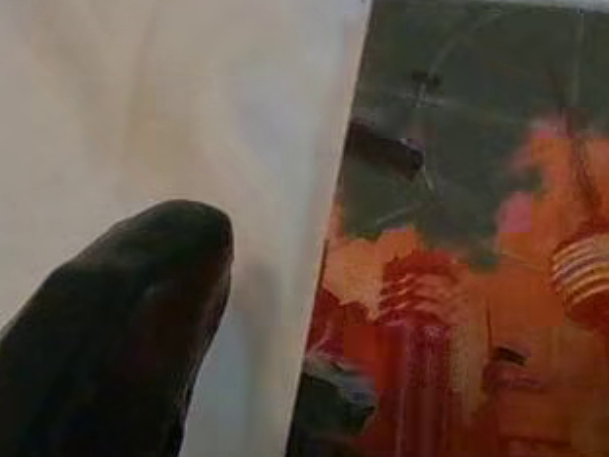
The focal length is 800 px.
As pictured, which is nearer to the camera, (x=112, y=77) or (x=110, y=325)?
(x=110, y=325)

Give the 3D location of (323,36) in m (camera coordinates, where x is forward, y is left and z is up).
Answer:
(0.157, -0.004, 0.038)

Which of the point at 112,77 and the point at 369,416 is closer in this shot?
the point at 369,416

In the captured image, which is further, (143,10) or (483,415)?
(143,10)

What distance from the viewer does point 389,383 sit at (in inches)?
4.81

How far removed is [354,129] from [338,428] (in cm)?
5.3

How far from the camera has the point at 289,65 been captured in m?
0.15

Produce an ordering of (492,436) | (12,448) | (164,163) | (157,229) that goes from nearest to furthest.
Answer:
(12,448), (157,229), (492,436), (164,163)

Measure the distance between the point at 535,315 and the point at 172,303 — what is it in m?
0.06

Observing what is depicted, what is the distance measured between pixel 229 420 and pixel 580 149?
7.2cm

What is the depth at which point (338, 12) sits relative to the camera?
0.16 m

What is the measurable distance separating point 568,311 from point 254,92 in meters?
0.07

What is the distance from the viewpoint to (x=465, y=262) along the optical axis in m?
0.13

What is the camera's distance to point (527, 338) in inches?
4.75

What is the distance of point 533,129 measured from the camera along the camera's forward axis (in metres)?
0.14

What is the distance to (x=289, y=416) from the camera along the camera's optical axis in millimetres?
124

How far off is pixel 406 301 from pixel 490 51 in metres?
0.05

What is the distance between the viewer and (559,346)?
120 mm

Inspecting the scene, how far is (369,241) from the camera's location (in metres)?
0.13

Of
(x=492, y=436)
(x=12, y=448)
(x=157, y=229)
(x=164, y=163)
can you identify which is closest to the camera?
(x=12, y=448)

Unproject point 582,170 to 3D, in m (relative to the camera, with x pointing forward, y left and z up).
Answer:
(0.130, -0.047, 0.010)

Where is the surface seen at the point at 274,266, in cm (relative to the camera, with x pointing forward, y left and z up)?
(13.5, 0.5, -0.6)

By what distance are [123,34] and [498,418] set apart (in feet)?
0.34
